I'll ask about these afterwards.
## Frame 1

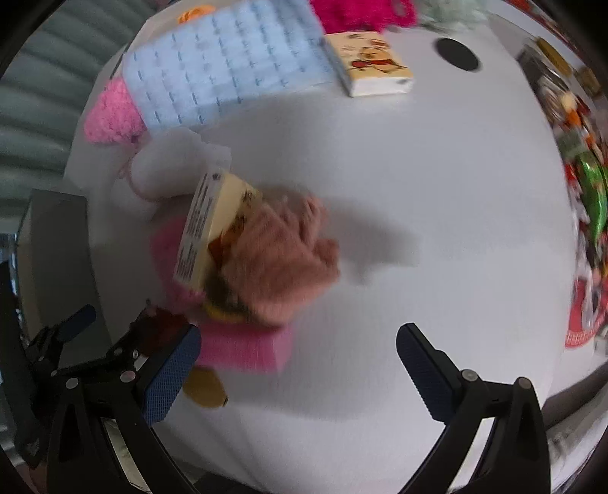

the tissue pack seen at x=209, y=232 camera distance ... 12.5 centimetres.
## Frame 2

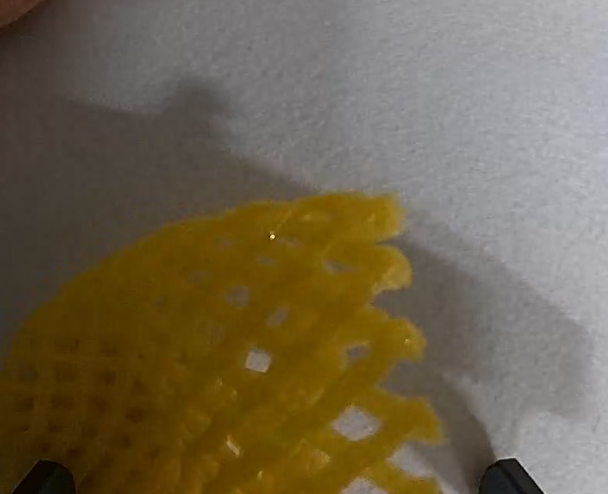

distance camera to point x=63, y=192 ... 11.3 centimetres.
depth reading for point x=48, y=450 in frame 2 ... 9.7 centimetres.
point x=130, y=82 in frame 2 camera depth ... 11.7 centimetres.
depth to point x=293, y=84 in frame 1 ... 16.3 centimetres.
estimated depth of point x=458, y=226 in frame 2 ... 11.4 centimetres.
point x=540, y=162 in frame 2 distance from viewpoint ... 11.7 centimetres.
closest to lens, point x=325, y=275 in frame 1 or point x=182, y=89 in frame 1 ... Point x=325, y=275 in frame 1.
